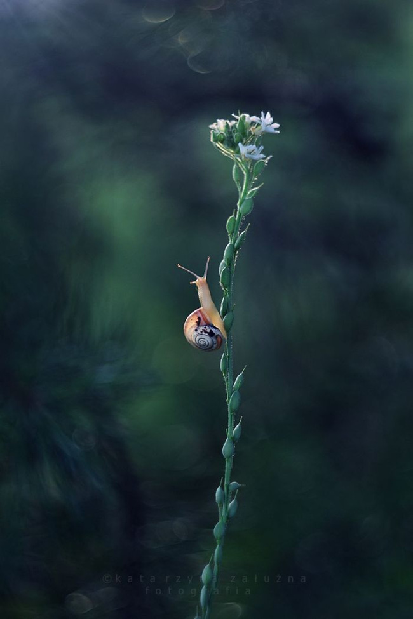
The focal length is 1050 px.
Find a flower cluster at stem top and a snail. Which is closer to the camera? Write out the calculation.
Flower cluster at stem top: pixel (243, 135), depth ≈ 25.6 cm
Snail: pixel (204, 318), depth ≈ 30.8 cm
Comparison: 25.6 < 30.8
Closer: flower cluster at stem top
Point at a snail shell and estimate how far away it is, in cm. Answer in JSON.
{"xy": [202, 331], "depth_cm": 29.9}
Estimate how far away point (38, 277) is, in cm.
38.5
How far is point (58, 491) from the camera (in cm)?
36.5
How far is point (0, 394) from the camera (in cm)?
36.4
